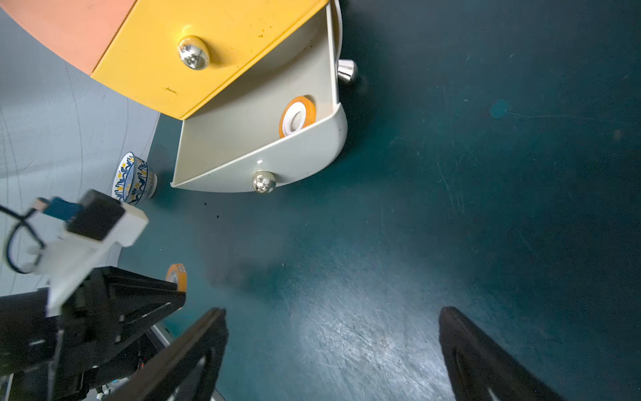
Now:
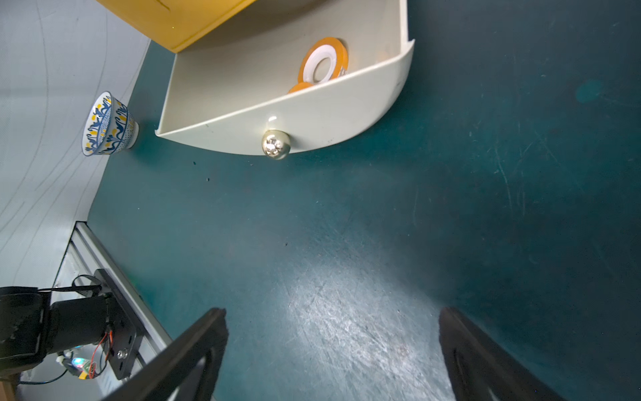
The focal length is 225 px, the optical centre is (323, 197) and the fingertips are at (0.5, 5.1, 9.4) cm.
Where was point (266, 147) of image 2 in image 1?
[255, 185]
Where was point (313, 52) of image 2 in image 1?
[289, 109]
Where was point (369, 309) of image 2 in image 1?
[354, 311]
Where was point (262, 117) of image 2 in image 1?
[251, 162]
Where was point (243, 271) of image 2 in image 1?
[251, 293]
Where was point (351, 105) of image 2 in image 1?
[312, 147]
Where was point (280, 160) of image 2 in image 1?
[271, 193]
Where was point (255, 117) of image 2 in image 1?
[246, 163]
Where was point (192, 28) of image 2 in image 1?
[193, 102]
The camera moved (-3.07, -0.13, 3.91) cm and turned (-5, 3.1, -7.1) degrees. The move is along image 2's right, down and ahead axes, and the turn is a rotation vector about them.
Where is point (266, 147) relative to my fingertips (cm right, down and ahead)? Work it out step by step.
In image 1: (255, 185)
Lens distortion: small
Corrected for the turn = (255, 185) rotated by (5, -3.1, 7.1) degrees = (244, 155)
Parallax in x = 244 − 266 = -22 px
Pixels from centre = 244 − 323 = -79 px
Depth = (focal length × move right − pixels from centre × move ahead) ÷ parallax = (225 × (-3.07) − (-79) × 3.91) ÷ (-22) = (-690.75 − (-308.89)) ÷ (-22) = -381.86 ÷ (-22) = 17.4 cm
Right of the camera ≈ -4.5 cm
Down from the camera ≈ -3.6 cm
Offset = (right, down, depth) − fingertips = (-4.5, -3.6, 17.4) − (0.5, 5.1, 9.4) = (-5.0, -8.7, 8.0) cm
Between the fingers? no
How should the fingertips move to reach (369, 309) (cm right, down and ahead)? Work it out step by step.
In image 1: (354, 311)
Lens distortion: small
Corrected for the turn = (354, 311) rotated by (5, -3.1, 7.1) degrees = (328, 289)
Parallax in x = 328 − 369 = -41 px
Pixels from centre = 328 − 323 = 5 px
Depth = (focal length × move right − pixels from centre × move ahead) ÷ parallax = (225 × (-3.07) − 5 × 3.91) ÷ (-41) = (-690.75 − 19.55) ÷ (-41) = -710.3 ÷ (-41) = 17.3 cm
Right of the camera ≈ 3.5 cm
Down from the camera ≈ 8.1 cm
Offset = (right, down, depth) − fingertips = (3.5, 8.1, 17.3) − (0.5, 5.1, 9.4) = (3.0, 3.0, 7.9) cm
Between the fingers? no
